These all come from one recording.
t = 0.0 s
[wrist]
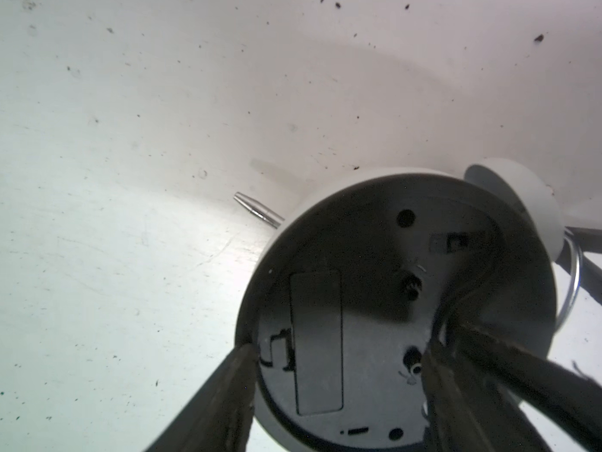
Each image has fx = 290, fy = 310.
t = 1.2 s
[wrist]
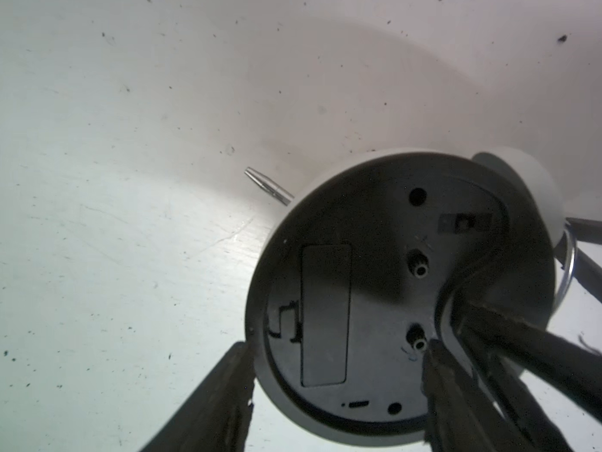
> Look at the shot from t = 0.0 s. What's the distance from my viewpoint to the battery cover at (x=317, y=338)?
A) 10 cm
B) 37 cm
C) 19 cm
A
